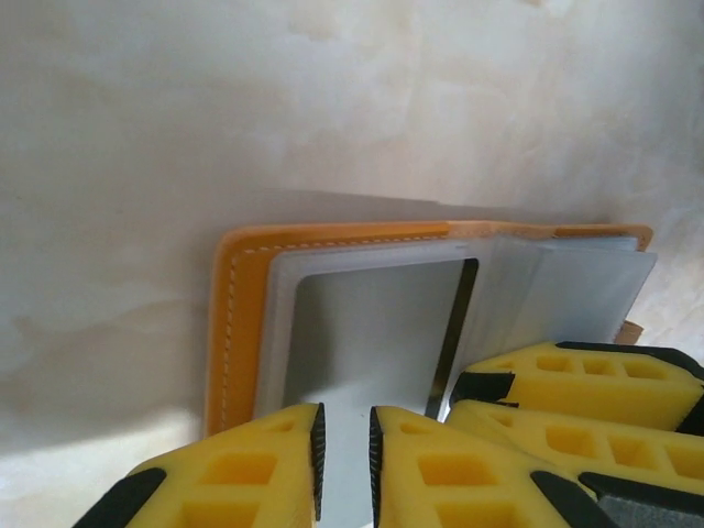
<question>In this picture, how far from the camera is the point at column 690, row 369?</question>
<answer>12.1 cm.</answer>
<question>In this picture, how far from the camera is the point at column 461, row 417?</question>
<answer>11.1 cm.</answer>
<question>What's the range from the camera to the point at column 76, row 251?</question>
<answer>7.2 cm.</answer>
<question>How far apart, point to point, are the point at column 273, row 403 and the point at column 461, row 417?</question>
<answer>4.9 cm.</answer>
<question>how far away is the point at column 87, row 465 from the camera in this shot</question>
<answer>8.8 cm.</answer>
<question>What distance is the point at column 273, row 403 from the camera at?</question>
<answer>9.4 cm.</answer>
